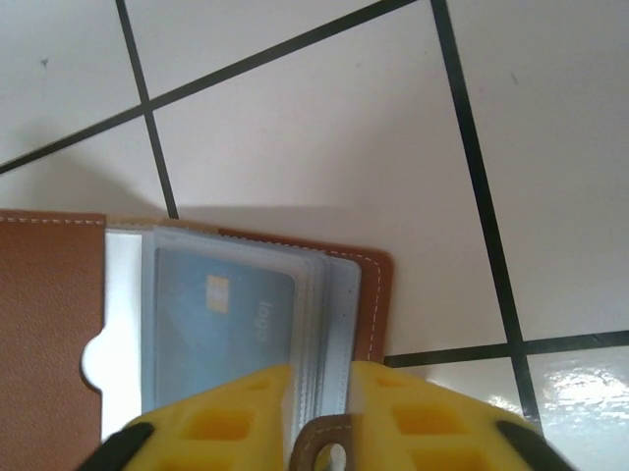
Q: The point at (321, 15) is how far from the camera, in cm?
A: About 11.2 cm.
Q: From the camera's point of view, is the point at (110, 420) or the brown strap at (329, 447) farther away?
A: The point at (110, 420) is farther.
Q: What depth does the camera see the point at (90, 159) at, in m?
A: Approximately 0.148 m.
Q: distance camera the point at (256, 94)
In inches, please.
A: I'd say 4.8 in.
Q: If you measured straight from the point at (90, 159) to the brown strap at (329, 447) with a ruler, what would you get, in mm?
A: I'd say 133 mm.
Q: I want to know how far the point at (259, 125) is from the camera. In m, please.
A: The point at (259, 125) sits about 0.123 m away.
